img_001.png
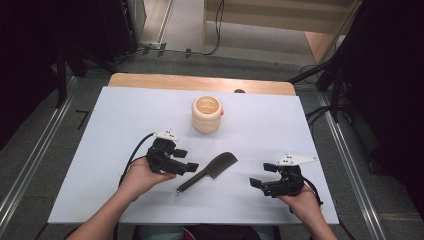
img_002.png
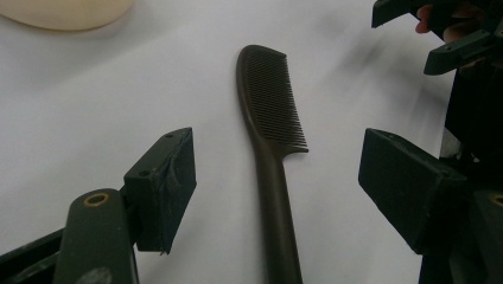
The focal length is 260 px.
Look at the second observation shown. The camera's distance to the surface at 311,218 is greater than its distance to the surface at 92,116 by 2.7 cm.
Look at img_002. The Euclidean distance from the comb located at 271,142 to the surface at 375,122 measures 13.5 cm.
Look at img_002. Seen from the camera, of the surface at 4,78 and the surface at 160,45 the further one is the surface at 160,45.
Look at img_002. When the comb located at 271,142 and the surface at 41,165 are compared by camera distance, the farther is the comb located at 271,142.
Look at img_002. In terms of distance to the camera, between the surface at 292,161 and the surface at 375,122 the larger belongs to the surface at 375,122.
